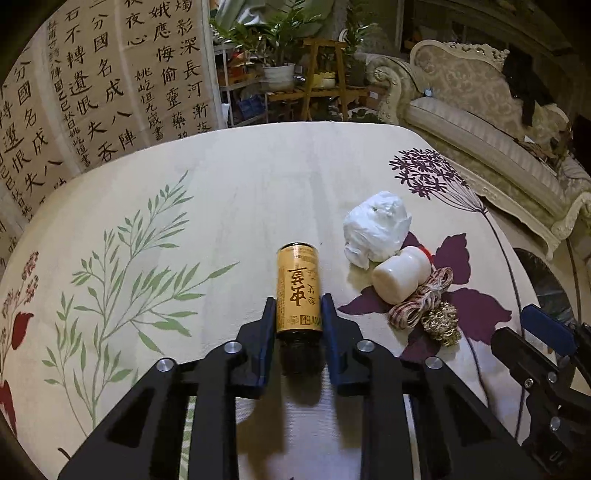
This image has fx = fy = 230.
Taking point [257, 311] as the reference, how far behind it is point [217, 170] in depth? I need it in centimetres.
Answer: Around 9.4 centimetres
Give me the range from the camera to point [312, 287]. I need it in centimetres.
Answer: Around 11.3 centimetres
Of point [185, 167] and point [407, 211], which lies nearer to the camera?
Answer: Point [407, 211]
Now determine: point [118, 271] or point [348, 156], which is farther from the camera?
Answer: Point [348, 156]
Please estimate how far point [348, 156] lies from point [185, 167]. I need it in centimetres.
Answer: Around 18.8 centimetres
